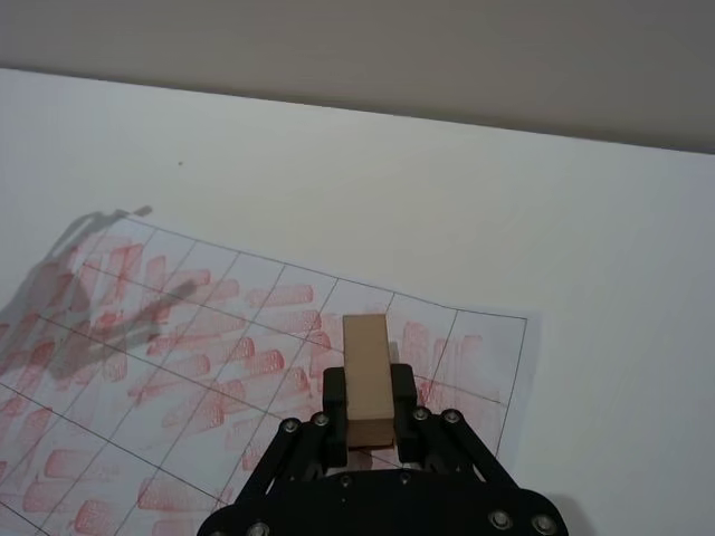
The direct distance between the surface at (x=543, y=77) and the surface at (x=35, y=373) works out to 0.331m.
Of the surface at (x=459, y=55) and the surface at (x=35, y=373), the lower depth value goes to the surface at (x=35, y=373).
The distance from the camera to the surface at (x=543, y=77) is 0.257m.
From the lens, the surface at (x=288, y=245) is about 0.250m away.
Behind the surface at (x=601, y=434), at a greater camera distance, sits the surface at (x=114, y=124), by 0.177m.
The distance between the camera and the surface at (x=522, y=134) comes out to 0.261m.
